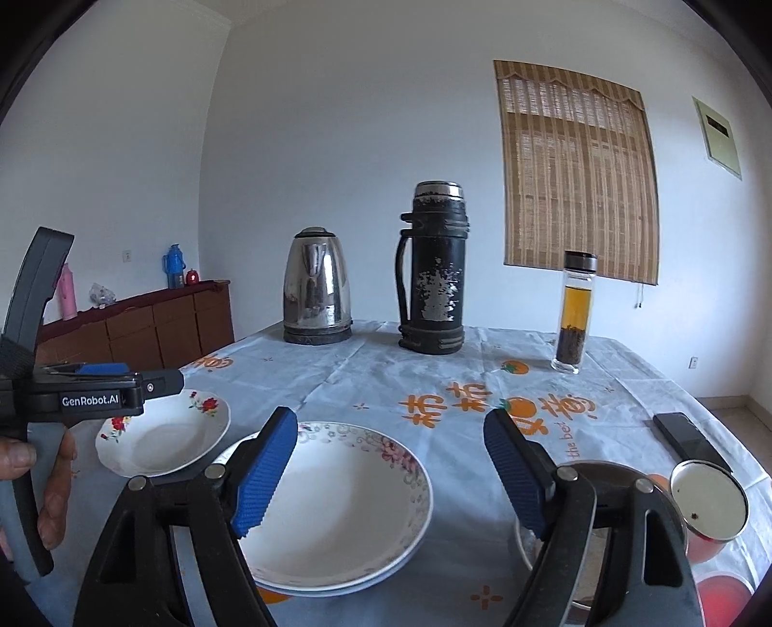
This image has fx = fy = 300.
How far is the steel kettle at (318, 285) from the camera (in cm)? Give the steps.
Real size ≈ 14.4 cm
Edges: (283, 286), (348, 285)
Size in the image = √((348 - 283)² + (286 - 285)²) = 65 px
Distance from the camera = focal length × real size / size in the image = 300 × 14.4 / 65 = 66.5 cm
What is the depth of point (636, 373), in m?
0.439
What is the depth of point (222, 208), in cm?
210.4
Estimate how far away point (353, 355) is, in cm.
55.4
